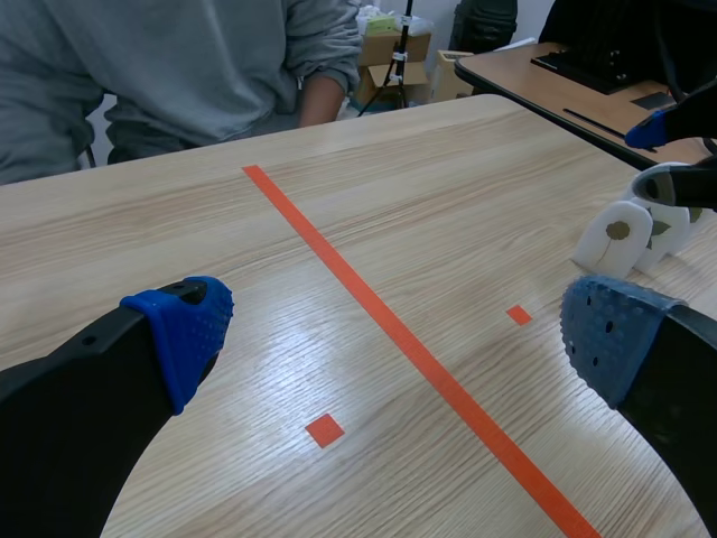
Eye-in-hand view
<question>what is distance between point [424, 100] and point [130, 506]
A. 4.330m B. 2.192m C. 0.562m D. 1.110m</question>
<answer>B</answer>
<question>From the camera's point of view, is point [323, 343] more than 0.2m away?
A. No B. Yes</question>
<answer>B</answer>
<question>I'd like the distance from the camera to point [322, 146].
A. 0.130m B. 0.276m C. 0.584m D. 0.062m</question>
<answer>C</answer>
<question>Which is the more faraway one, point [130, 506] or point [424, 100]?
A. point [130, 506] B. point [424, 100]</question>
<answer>B</answer>
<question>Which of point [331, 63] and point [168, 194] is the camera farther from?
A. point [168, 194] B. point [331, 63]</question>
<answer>B</answer>
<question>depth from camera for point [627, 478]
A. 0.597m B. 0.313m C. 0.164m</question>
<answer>B</answer>
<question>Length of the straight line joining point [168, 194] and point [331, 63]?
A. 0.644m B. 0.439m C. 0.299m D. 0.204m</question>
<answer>B</answer>
